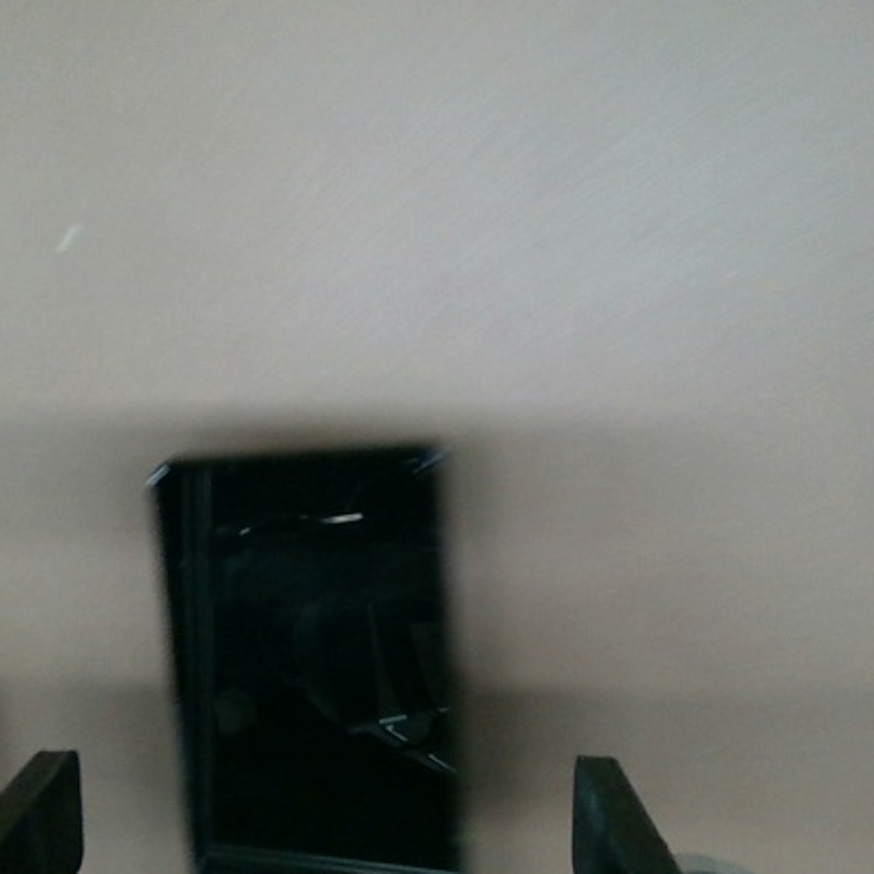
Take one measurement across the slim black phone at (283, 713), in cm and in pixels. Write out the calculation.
Actual size ≈ 6.7 cm
Endpoints: (180, 720), (455, 702)
Apparent size = √((455 - 180)² + (720 - 702)²) = 276 px
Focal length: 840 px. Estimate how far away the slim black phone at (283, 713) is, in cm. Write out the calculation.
Distance = focal length · actual size / apparent size = 840 · 6.7 / 276 = 20.4 cm
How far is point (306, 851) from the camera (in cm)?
20.4
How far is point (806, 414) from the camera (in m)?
0.197
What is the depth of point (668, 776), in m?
0.213
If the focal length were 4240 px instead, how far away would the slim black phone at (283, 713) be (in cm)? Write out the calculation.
Distance = focal length · actual size / apparent size = 4240 · 6.7 / 276 = 102.9 cm
